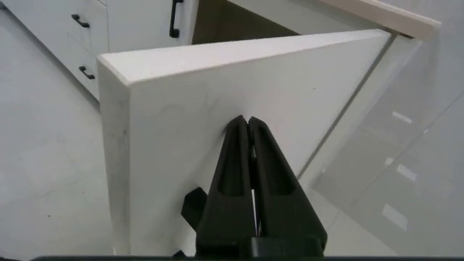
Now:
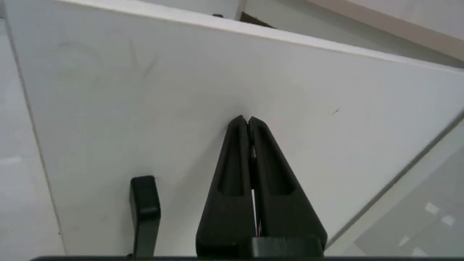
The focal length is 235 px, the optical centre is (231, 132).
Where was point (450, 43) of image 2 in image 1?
[368, 12]
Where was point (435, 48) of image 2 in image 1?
[358, 16]
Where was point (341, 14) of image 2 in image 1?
out of view
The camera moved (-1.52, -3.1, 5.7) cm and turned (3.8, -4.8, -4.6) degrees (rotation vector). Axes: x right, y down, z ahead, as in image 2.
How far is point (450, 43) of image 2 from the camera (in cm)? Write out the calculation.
In image 1: (368, 12)
Lens distortion: small
With the camera's turn undone = (368, 12) rotated by (-3.8, 4.8, 4.6) degrees = (400, 37)
Shift in x = 400 - 450 = -50 px
Pixels from centre = 400 - 231 = 169 px
Depth = (focal length * move right - pixels from centre * move ahead) / shift = (235 * (-1.52) - 169 * 5.7) / (-50) = (-357.2 - 963.3) / (-50) = -1320.5 / (-50) = 26.4 cm
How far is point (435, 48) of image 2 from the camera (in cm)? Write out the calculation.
In image 1: (358, 16)
Lens distortion: small
With the camera's turn undone = (358, 16) rotated by (-3.8, 4.8, 4.6) degrees = (389, 41)
Shift in x = 389 - 435 = -46 px
Pixels from centre = 389 - 231 = 158 px
Depth = (focal length * move right - pixels from centre * move ahead) / shift = (235 * (-1.52) - 158 * 5.7) / (-46) = (-357.2 - 900.6) / (-46) = -1257.8 / (-46) = 27.3 cm
